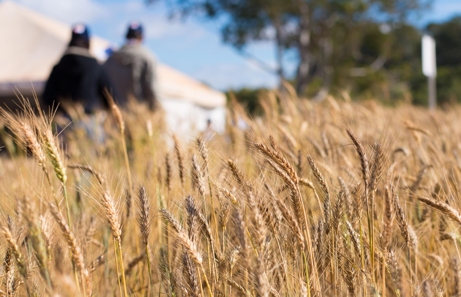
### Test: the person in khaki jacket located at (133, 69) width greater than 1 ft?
yes

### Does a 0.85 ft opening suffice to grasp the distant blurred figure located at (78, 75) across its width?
no

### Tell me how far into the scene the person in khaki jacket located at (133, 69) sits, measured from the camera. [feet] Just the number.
14.6

